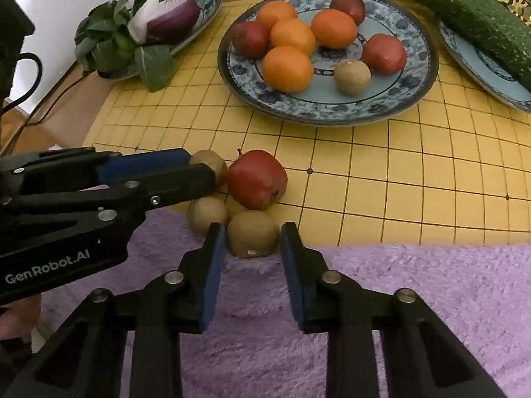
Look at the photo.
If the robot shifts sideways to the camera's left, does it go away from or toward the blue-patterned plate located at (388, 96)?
away from
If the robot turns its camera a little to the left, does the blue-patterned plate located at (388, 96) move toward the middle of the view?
no
